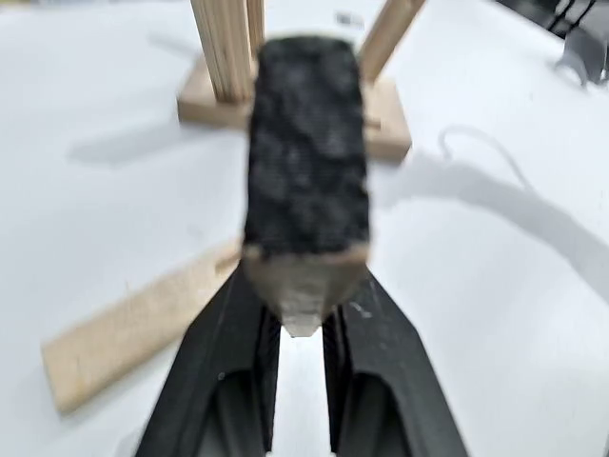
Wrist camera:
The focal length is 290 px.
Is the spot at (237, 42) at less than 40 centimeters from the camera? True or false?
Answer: true
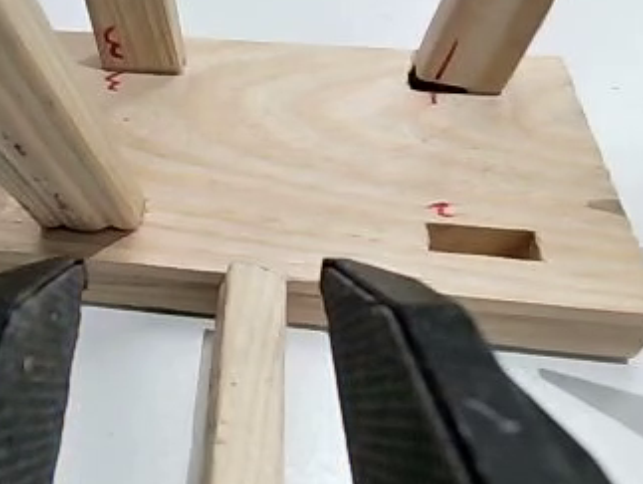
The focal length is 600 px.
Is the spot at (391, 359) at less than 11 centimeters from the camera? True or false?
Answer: true
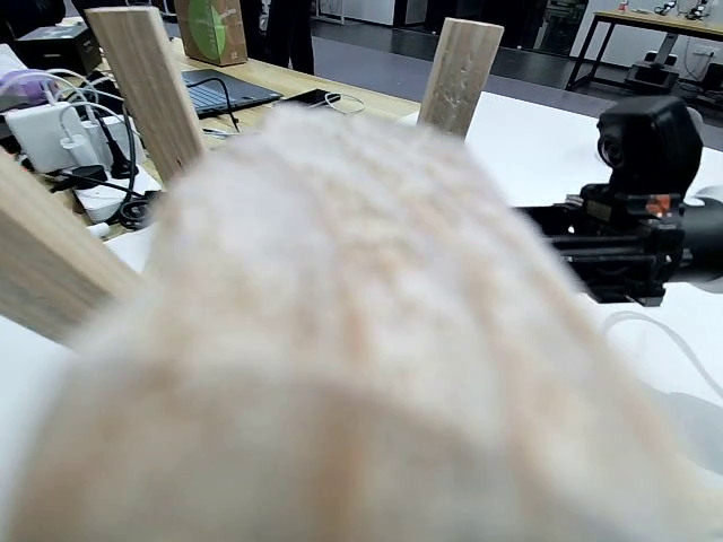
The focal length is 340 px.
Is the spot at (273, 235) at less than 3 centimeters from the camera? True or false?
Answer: false
